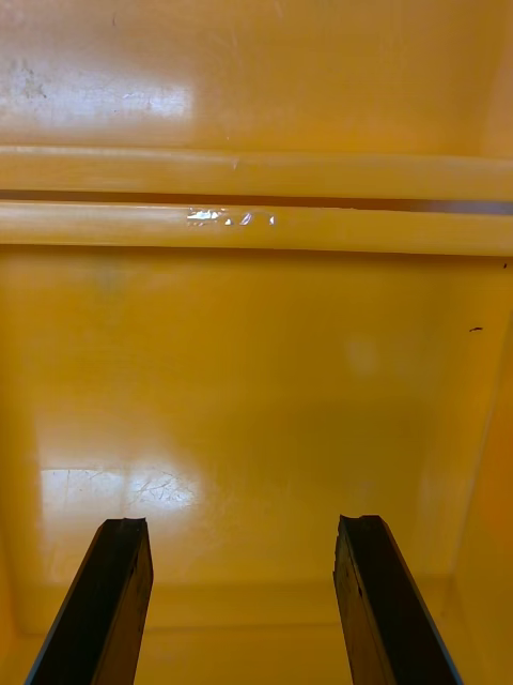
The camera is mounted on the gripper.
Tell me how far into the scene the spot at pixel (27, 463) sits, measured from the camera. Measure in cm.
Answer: The distance from the camera to the spot at pixel (27, 463) is 24.7 centimeters.
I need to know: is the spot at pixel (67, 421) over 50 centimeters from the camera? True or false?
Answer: false
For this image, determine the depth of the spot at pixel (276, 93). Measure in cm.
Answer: The spot at pixel (276, 93) has a depth from the camera of 19.6 centimeters.
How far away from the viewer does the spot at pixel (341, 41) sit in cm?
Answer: Measured from the camera, the spot at pixel (341, 41) is 19.0 centimeters away.
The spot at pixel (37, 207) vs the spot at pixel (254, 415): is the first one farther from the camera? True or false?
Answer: false
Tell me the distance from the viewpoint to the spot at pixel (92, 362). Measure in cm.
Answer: The spot at pixel (92, 362) has a depth from the camera of 23.0 centimeters.
